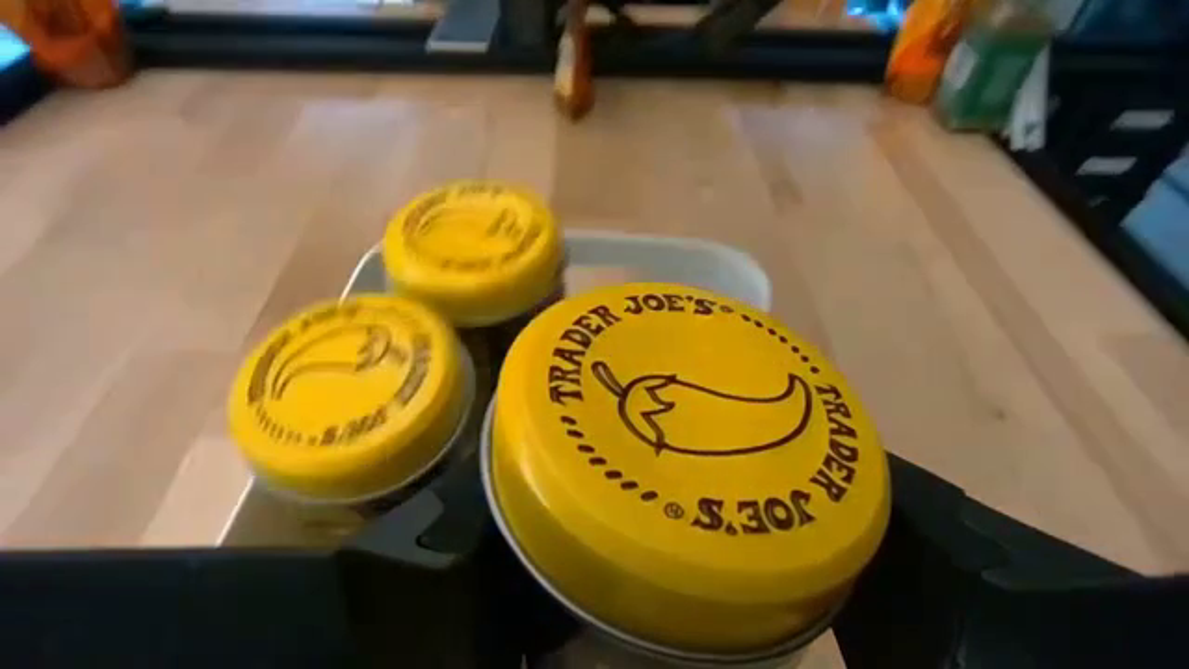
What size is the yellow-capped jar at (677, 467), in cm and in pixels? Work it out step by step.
Physical span ≈ 4.5 cm
Edges: (509, 355), (851, 583)
Span in the image = sqrt((851 - 509)^2 + (583 - 355)^2) = 411 px
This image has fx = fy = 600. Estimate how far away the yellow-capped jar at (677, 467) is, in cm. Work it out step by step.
Depth = focal length * physical span / span in the image = 600 * 4.5 / 411 = 6.6 cm
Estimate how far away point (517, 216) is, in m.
0.168
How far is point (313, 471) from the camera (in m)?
0.115
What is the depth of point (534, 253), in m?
0.159
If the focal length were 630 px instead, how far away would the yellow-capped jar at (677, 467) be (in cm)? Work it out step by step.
Depth = focal length * physical span / span in the image = 630 * 4.5 / 411 = 6.9 cm
